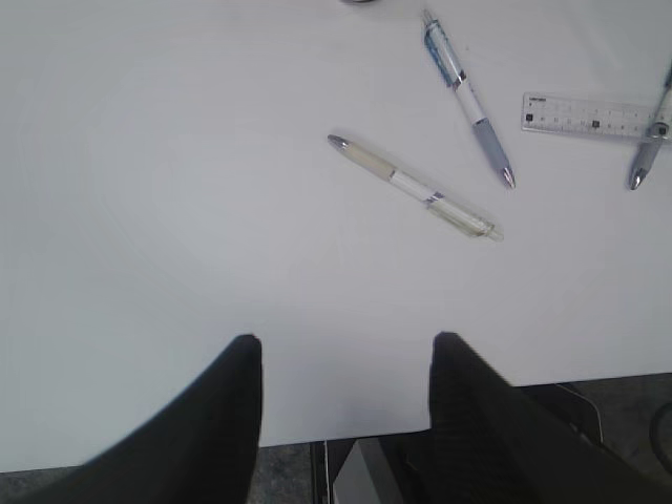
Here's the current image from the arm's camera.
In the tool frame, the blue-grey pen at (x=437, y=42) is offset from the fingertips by 0.070 meters right, 0.068 meters up and 0.308 meters forward.
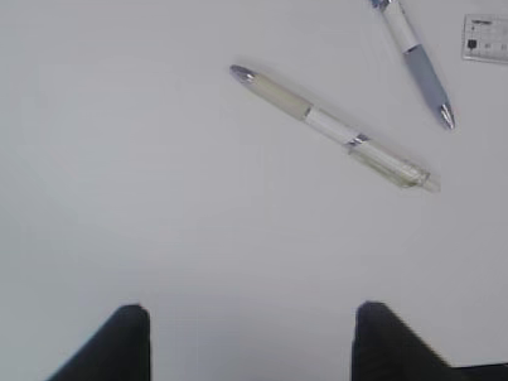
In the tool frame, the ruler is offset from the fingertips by 0.157 meters right, 0.017 meters up and 0.305 meters forward.
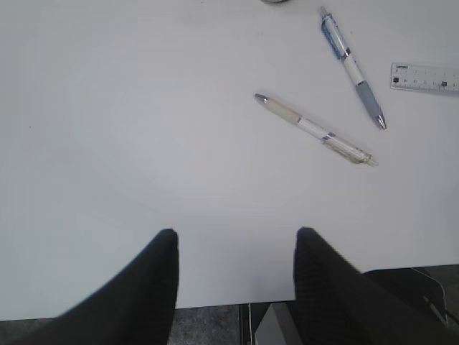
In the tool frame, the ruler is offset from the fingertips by 0.212 meters right, 0.016 meters up and 0.293 meters forward.
